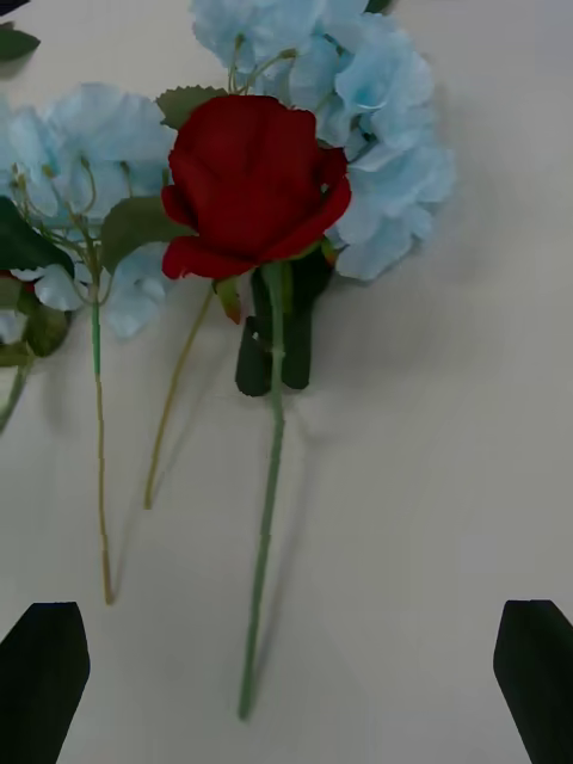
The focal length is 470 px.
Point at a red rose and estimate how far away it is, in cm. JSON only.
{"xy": [247, 182], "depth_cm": 18.1}
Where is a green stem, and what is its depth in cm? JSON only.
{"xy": [273, 275], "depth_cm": 22.5}
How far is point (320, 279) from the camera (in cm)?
25.6
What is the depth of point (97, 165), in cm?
29.5
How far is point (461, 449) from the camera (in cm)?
22.1
